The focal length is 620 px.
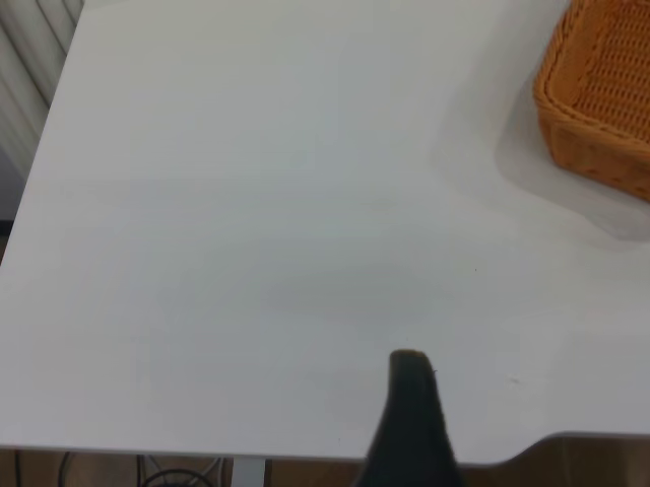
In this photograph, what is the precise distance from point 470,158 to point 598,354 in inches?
8.08

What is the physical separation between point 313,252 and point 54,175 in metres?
0.251

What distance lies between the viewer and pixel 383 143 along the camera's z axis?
0.589 metres

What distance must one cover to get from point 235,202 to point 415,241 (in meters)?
0.166

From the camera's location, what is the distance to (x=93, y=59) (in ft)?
2.095

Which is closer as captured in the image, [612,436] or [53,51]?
[612,436]

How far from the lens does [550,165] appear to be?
576 millimetres

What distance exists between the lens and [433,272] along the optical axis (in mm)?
528

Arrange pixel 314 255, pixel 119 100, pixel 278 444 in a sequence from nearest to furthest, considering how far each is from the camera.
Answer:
pixel 278 444
pixel 314 255
pixel 119 100

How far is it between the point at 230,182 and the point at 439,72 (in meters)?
0.239

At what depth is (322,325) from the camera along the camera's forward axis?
508mm

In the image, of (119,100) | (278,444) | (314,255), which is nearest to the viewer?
(278,444)

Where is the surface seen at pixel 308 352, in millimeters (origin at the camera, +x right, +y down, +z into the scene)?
(-19, 81, 497)

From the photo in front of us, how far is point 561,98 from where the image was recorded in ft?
1.787

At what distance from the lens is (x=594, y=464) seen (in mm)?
1108

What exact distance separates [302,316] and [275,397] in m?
0.069

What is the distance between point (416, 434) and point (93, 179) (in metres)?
0.540

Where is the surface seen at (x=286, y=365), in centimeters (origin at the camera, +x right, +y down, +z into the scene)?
(-3.6, 9.1, 49.2)

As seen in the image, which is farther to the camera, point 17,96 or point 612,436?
point 17,96

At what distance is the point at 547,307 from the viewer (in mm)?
513

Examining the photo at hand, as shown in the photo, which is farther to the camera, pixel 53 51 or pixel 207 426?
pixel 53 51

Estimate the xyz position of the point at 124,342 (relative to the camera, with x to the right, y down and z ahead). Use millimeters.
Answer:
(-166, 74, 502)

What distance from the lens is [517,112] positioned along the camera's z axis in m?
0.604
